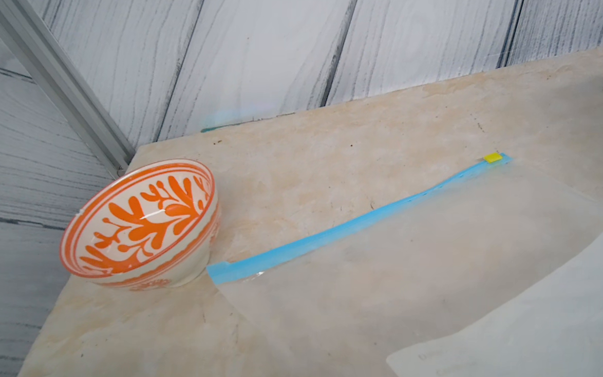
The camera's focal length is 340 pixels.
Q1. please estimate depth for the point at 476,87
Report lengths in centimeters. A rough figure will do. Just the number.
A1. 38

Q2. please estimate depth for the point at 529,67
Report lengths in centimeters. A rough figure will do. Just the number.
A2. 39

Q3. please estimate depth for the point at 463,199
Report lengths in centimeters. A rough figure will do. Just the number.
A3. 26

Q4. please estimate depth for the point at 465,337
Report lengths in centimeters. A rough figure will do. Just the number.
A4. 19

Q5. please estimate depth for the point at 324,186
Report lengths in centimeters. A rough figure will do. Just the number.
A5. 32

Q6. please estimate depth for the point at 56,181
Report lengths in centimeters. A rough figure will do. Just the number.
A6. 43

